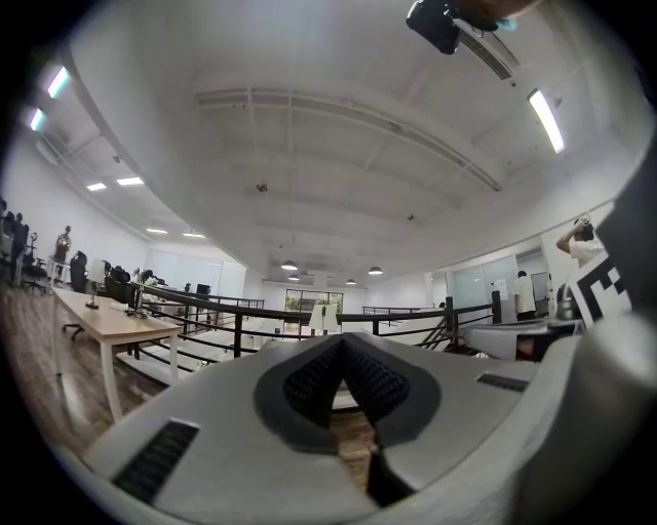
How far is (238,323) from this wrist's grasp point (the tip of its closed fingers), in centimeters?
155.1

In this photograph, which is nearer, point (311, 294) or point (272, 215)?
point (272, 215)

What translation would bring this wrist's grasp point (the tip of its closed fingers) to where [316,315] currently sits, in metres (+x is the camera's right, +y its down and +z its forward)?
(-0.149, 0.353, 0.965)

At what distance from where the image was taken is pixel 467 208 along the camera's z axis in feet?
10.247

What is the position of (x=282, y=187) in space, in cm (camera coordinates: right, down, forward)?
(-120.0, -162.7, 319.5)

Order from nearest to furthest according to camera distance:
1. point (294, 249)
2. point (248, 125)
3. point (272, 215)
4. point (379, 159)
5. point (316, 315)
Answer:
1. point (316, 315)
2. point (248, 125)
3. point (379, 159)
4. point (272, 215)
5. point (294, 249)

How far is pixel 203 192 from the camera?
82.56 inches

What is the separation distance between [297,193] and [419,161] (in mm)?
2645

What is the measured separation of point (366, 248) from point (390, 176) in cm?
335.8

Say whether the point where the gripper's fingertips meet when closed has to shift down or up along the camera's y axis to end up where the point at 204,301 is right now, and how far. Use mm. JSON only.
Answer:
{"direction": "down", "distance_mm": 357}

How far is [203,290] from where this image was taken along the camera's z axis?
3.626m

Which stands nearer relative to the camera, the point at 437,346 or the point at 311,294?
the point at 437,346

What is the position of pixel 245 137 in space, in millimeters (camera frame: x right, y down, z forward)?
(-1484, -2000, 1939)

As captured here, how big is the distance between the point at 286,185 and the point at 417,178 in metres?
2.770

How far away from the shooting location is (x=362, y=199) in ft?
11.649

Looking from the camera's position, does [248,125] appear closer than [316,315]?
No

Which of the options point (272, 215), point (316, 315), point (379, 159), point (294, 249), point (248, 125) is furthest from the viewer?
point (294, 249)

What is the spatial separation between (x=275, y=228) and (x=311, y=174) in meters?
2.422

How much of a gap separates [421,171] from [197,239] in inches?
300.56

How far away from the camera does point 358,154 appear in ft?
7.737

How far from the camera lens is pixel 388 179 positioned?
2856 millimetres

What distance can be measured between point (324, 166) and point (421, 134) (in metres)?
1.717

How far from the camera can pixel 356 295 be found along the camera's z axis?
306.49 inches

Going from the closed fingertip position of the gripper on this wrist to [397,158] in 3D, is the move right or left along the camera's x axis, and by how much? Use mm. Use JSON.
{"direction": "right", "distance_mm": 1075}

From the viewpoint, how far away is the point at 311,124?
1.830 m

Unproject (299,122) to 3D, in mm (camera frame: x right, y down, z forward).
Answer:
(-540, -2001, 1790)

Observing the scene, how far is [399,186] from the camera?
2.982 meters
